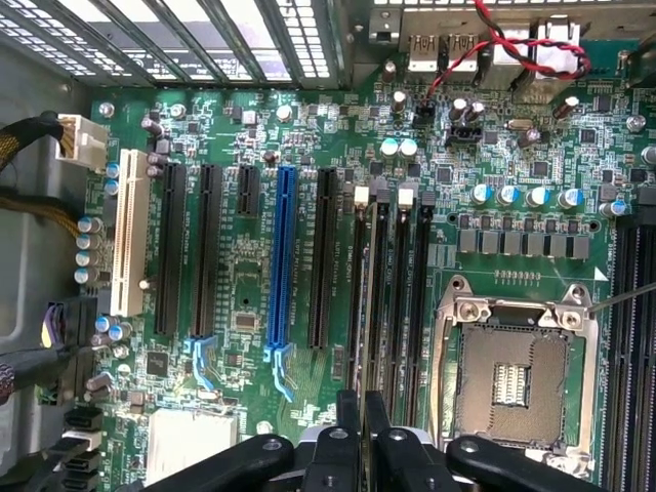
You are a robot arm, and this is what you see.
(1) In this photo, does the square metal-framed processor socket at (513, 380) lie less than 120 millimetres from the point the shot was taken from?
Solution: No.
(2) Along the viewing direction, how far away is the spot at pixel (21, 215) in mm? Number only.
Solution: 193
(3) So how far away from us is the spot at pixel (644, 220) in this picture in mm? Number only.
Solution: 176
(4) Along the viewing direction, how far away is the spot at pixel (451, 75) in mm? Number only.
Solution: 193
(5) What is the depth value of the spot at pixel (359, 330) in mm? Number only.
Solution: 204
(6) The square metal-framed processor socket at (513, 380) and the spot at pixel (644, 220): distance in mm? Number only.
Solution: 93
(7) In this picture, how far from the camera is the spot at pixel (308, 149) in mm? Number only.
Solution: 210
